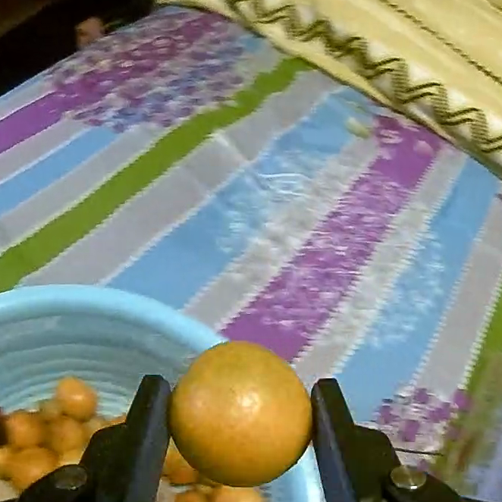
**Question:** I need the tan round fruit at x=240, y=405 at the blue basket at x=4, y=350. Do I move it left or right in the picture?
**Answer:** left

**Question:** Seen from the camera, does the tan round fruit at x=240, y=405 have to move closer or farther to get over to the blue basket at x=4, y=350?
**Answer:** farther

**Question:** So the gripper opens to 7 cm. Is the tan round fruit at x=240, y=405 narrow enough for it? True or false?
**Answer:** true

